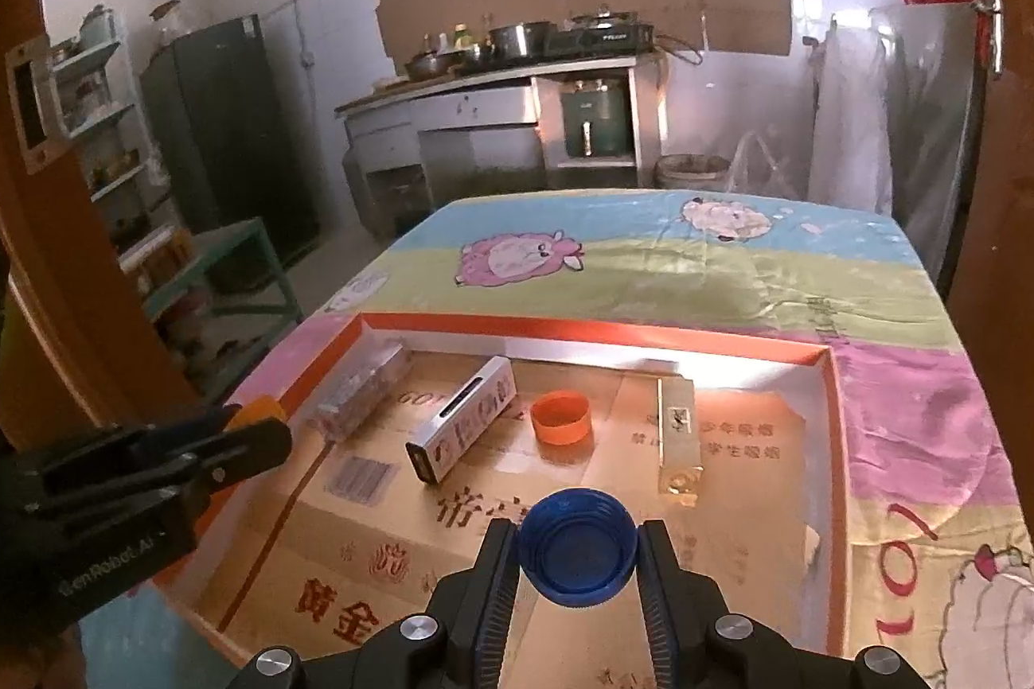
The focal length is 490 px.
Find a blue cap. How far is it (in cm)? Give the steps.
Pixel: (579, 538)
Edges: (573, 489), (583, 606)
Size in the image = √((583 - 573)² + (606 - 489)²) = 117 px
Actual size ≈ 3.0 cm
Depth = focal length · actual size / size in the image = 490 · 3.0 / 117 = 12.6 cm
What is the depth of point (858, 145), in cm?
97.9
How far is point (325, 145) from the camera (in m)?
2.19
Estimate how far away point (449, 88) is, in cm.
137.3
